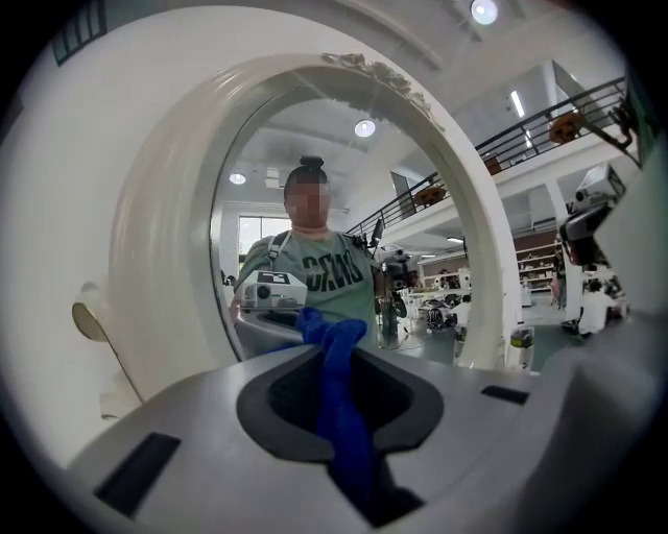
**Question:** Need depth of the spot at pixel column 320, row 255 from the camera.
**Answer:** roughly 567 millimetres

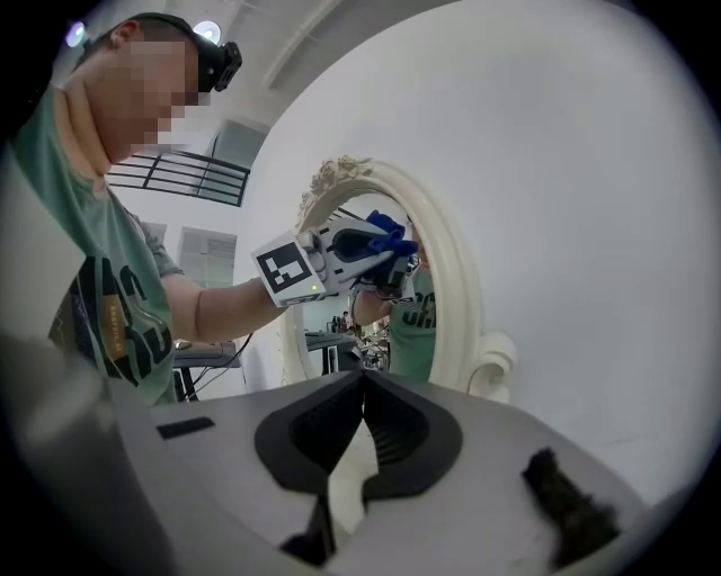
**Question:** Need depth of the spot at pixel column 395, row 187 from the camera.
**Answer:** roughly 251 millimetres

